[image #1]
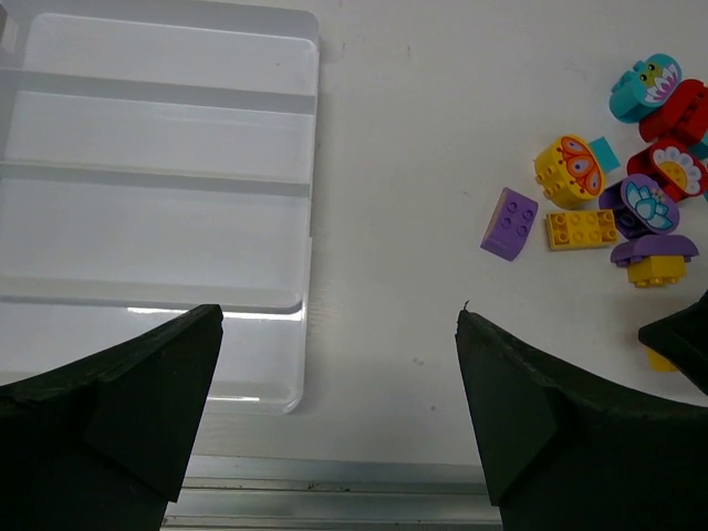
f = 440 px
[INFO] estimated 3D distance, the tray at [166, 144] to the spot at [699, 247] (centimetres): 51.1
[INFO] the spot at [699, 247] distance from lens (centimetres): 41.9
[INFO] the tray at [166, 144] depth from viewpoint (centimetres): 37.8
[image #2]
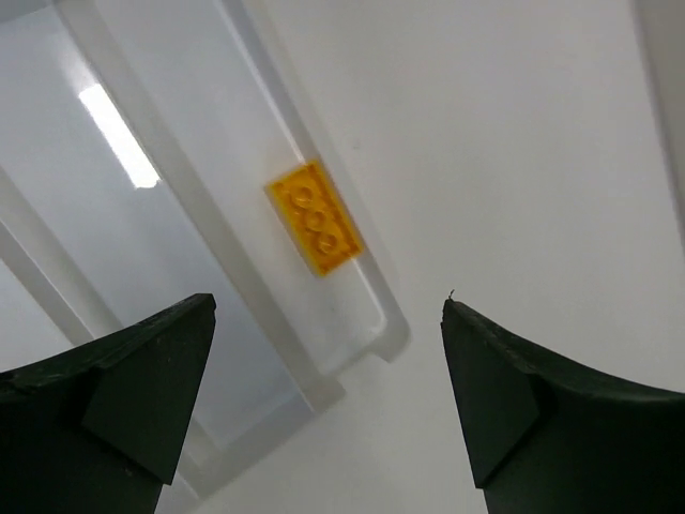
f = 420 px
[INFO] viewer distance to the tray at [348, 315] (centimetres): 29.7
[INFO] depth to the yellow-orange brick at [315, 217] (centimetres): 25.9
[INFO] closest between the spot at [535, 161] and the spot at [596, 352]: spot at [535, 161]
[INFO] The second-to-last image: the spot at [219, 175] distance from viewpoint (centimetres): 37.3
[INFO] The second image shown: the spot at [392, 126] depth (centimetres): 29.5
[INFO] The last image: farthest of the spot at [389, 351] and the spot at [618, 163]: spot at [618, 163]
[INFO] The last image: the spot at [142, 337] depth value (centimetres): 10.2
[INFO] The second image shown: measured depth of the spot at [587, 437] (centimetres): 6.2
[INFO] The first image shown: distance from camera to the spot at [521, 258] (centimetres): 39.8
